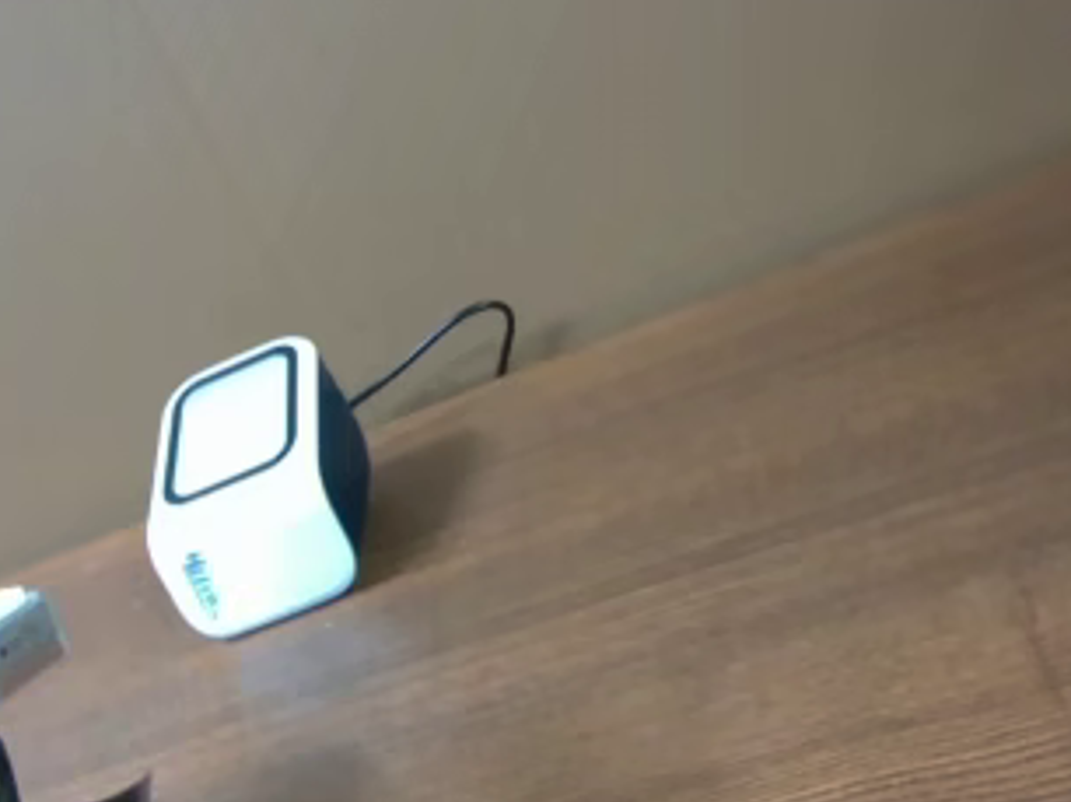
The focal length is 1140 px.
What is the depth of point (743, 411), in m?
0.504
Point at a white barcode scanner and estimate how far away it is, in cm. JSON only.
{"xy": [264, 446], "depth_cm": 52.0}
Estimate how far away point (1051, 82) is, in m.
0.589
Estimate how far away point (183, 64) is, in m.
0.598
